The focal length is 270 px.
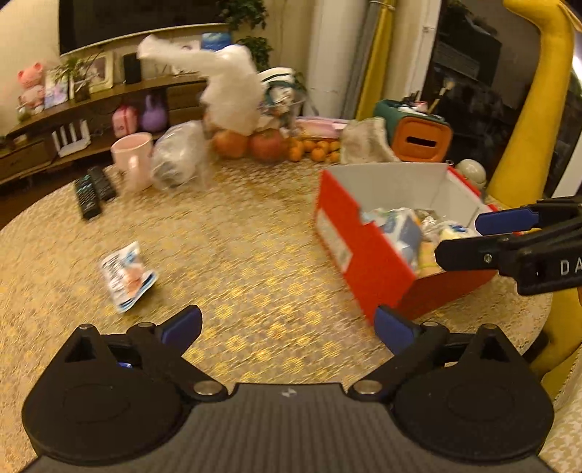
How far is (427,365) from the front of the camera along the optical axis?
0.069m

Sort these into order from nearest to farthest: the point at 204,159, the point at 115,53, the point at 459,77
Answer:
1. the point at 204,159
2. the point at 115,53
3. the point at 459,77

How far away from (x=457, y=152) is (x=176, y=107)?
2.486 m

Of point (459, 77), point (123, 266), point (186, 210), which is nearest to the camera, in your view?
point (123, 266)

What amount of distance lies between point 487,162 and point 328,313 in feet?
9.018

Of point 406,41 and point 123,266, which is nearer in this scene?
point 123,266

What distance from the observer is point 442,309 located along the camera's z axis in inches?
13.32

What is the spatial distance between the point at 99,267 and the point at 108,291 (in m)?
0.054

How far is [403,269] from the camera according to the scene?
9.68 inches

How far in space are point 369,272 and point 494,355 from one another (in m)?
0.239

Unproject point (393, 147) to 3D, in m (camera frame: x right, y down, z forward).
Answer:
(0.255, -0.232, 0.603)

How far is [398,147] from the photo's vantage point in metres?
0.607

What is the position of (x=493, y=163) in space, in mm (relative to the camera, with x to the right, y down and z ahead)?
(2021, -781, 2053)

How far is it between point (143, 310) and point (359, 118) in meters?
1.639

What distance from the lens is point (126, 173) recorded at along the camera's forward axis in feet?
1.440

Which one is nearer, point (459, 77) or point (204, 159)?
point (204, 159)

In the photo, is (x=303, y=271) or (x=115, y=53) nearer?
(x=303, y=271)

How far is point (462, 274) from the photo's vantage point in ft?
0.904

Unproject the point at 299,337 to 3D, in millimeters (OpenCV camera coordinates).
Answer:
(13, 109, 300)

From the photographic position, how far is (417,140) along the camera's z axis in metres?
0.601

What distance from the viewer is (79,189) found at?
1.446 ft

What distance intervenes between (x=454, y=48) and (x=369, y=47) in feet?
2.330

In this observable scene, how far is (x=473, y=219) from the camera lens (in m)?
0.414
